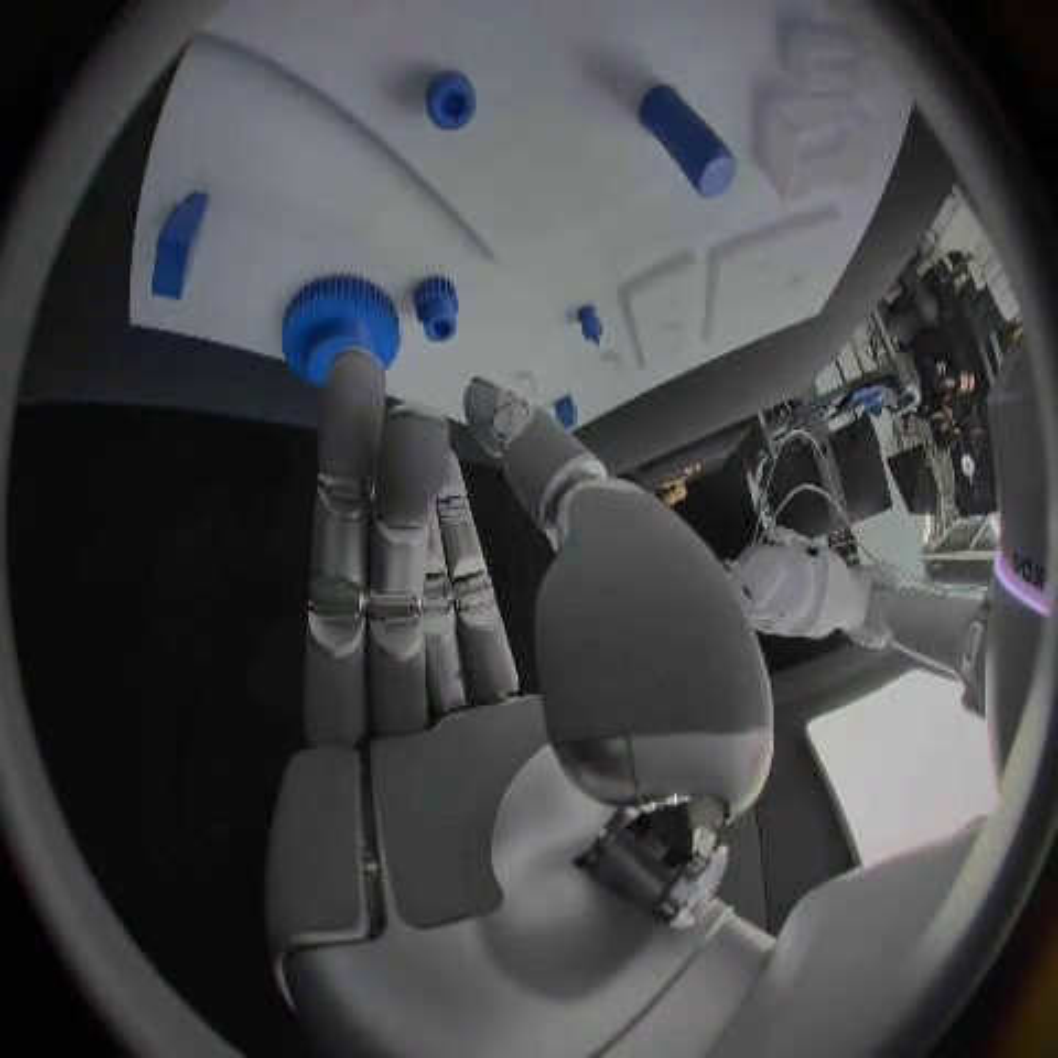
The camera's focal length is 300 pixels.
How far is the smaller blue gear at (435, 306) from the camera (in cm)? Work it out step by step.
Actual size: about 2.6 cm
Opposite edges: (435, 276), (435, 340)
Apparent size = 340 - 276 = 64 px
Distance = focal length * actual size / apparent size = 300 * 2.6 / 64 = 12.2 cm
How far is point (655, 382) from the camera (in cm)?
28.8
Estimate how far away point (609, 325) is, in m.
0.187
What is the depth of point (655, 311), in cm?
17.2
